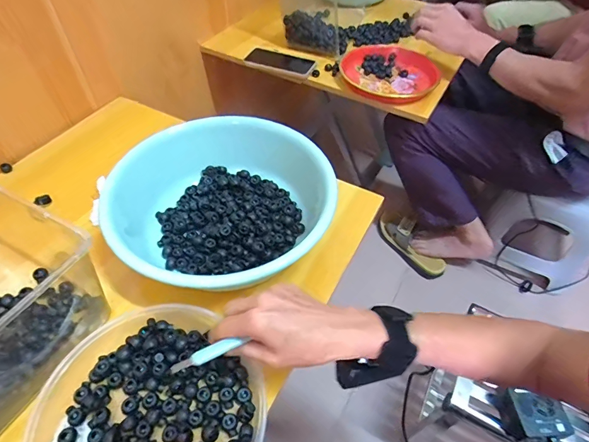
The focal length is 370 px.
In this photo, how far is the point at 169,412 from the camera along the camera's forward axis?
0.393 meters

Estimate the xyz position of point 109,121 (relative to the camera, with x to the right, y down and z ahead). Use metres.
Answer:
(-0.367, -0.197, 0.734)

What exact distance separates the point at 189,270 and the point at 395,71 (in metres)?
0.646

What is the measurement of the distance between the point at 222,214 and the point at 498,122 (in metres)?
0.638

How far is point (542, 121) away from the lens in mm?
790

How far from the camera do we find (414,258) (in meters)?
1.101

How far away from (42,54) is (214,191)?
0.385m

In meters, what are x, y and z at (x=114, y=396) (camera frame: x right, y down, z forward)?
(-0.197, 0.192, 0.406)

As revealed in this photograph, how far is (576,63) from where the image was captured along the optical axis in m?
0.621

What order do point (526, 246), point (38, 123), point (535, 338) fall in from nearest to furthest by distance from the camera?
point (535, 338), point (38, 123), point (526, 246)

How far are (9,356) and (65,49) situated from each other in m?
0.526

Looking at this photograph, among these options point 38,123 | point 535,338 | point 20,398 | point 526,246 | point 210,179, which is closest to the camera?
point 535,338

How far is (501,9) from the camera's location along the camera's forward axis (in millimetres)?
1168

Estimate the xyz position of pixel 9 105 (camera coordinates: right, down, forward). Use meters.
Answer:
(-0.475, -0.193, 0.619)

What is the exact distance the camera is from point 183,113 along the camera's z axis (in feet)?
3.070

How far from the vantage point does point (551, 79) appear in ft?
2.197

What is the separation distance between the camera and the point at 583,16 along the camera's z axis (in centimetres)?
85.5

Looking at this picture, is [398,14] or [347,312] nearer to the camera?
[347,312]

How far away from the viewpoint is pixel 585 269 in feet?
3.291

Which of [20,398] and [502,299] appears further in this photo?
[502,299]

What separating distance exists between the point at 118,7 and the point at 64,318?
1.953ft

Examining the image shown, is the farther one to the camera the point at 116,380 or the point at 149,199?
the point at 149,199

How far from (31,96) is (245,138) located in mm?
393
